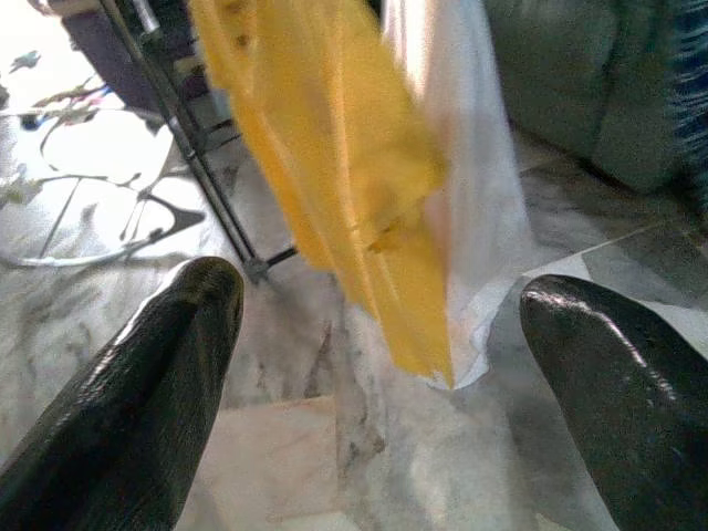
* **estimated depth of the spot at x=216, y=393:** 8.7 centimeters.
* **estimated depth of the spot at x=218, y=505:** 78.1 centimeters.
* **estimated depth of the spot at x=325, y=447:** 80.7 centimeters.
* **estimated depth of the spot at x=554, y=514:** 67.2 centimeters.
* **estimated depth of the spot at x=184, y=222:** 126.9 centimeters.
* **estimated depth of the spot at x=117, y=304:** 113.7 centimeters.
